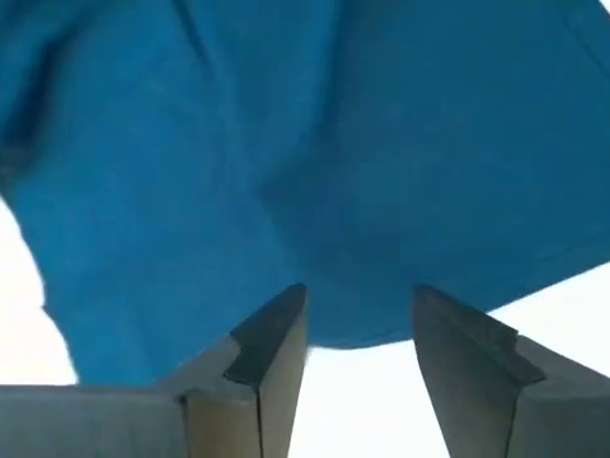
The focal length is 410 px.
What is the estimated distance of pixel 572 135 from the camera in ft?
0.655

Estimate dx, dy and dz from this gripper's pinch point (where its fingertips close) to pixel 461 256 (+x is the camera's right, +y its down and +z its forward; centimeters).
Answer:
(7.2, -0.5, 11.4)

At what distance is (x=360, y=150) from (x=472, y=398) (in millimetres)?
182

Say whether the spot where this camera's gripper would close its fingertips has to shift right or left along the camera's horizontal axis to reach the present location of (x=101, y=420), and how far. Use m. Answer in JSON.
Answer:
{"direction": "left", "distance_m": 0.032}

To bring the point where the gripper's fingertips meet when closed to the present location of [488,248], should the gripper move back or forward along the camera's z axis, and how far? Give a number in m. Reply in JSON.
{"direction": "forward", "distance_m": 0.109}

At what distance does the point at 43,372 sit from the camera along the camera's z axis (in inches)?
13.70

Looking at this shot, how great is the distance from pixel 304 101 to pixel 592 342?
0.205m

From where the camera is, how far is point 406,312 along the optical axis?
0.235m

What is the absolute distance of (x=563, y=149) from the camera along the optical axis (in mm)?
202

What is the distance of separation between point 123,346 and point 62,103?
0.185 meters

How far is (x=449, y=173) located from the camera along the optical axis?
22.2cm

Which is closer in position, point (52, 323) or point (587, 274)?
point (587, 274)

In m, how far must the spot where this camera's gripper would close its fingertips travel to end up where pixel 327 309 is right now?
0.144

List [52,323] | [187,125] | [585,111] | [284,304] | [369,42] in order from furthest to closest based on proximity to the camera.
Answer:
[52,323], [187,125], [369,42], [585,111], [284,304]

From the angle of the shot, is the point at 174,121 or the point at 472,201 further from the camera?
the point at 174,121

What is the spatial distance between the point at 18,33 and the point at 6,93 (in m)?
0.043

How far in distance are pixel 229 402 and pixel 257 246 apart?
0.713ft

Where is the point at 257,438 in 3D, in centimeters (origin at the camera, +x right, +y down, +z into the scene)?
(-0.7, 2.9, 5.7)

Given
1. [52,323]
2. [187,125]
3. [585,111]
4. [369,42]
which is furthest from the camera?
[52,323]

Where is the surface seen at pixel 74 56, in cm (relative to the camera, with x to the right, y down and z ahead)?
(-16.6, -12.4, 30.3)

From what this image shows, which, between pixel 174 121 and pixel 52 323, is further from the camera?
pixel 52 323

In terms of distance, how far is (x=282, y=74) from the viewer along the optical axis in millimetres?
249

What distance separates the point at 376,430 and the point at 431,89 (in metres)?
0.204

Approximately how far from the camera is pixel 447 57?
0.218m

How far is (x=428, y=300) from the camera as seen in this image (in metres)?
0.092

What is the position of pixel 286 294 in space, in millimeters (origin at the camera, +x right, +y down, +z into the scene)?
(-4, 15, 97)

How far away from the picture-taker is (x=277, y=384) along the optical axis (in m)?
0.069
